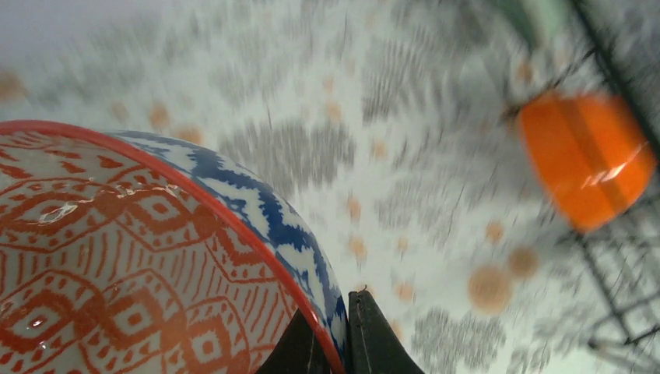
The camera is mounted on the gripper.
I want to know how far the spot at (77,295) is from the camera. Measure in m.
roughly 0.124 metres
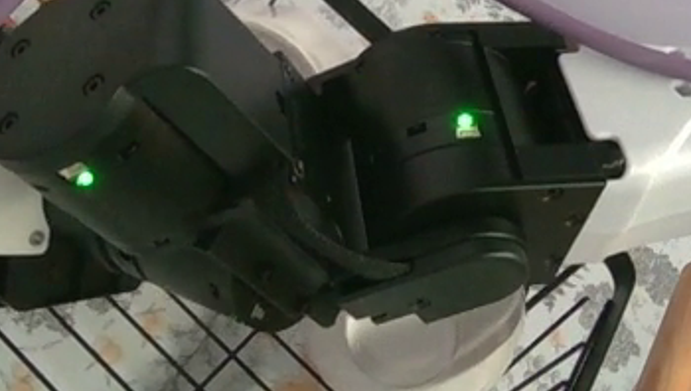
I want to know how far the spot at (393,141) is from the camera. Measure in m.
roughly 0.252 metres
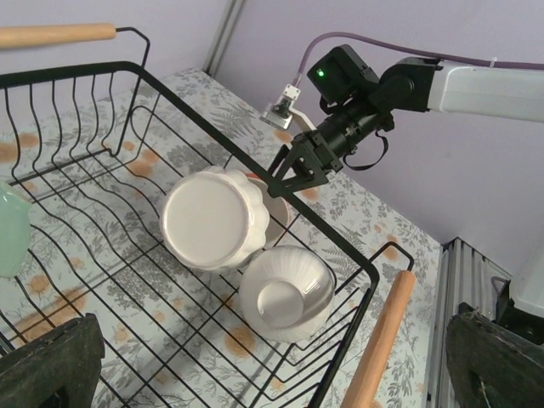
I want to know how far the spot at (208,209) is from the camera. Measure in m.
roughly 0.444 metres
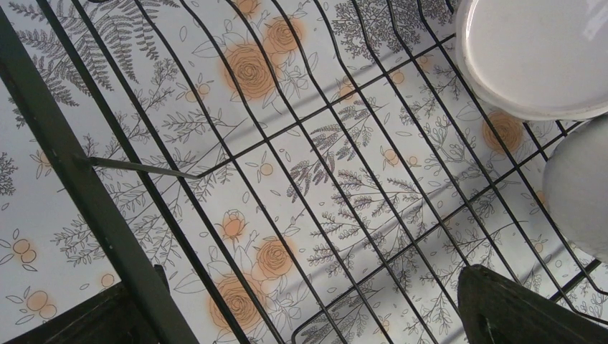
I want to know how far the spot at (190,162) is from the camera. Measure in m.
roughly 0.225 metres
